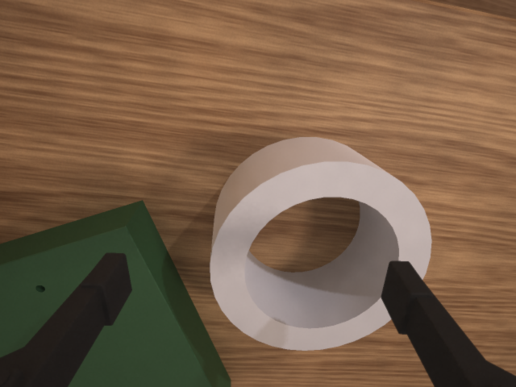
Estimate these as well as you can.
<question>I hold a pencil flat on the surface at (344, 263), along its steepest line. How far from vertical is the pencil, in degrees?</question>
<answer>0 degrees</answer>
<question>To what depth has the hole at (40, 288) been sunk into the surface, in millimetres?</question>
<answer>4 mm</answer>
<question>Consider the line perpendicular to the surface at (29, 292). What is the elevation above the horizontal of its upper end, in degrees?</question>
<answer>90 degrees</answer>
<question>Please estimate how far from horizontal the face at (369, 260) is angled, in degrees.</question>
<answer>90 degrees</answer>
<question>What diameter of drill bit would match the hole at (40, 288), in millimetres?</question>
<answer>4 mm</answer>
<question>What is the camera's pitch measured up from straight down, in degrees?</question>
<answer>23 degrees</answer>
